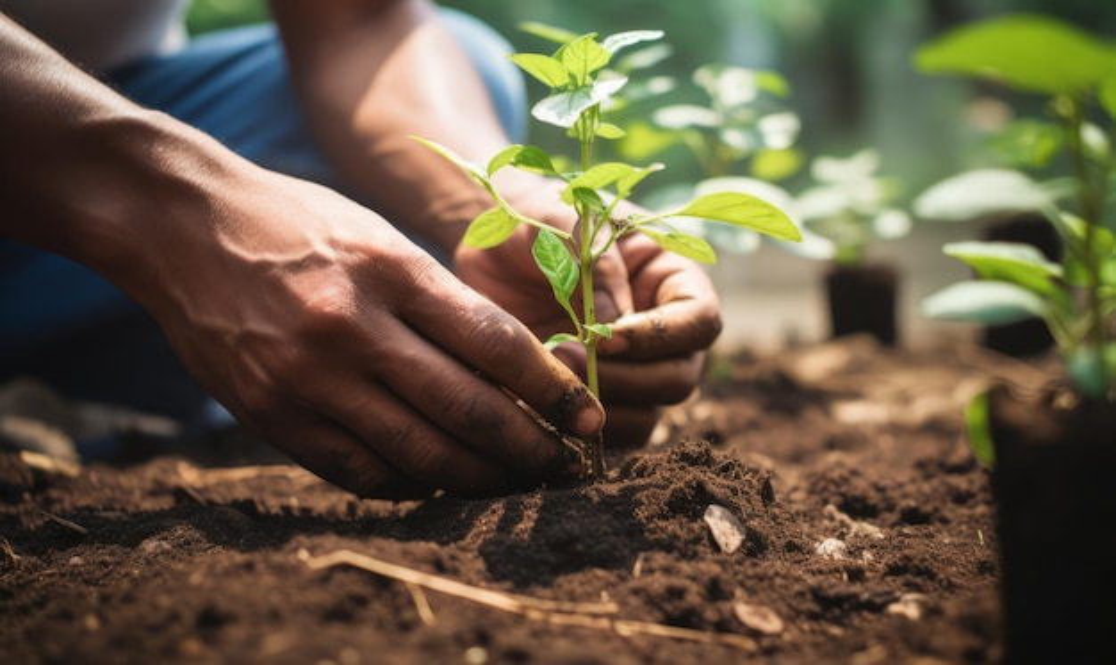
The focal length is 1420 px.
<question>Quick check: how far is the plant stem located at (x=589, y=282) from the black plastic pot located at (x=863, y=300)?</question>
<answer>69.5 centimetres</answer>
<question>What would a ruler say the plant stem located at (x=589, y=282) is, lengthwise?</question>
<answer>It's 16.5 centimetres long.</answer>
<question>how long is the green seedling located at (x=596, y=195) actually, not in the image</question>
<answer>I'd put the green seedling located at (x=596, y=195) at 19.0 centimetres.</answer>
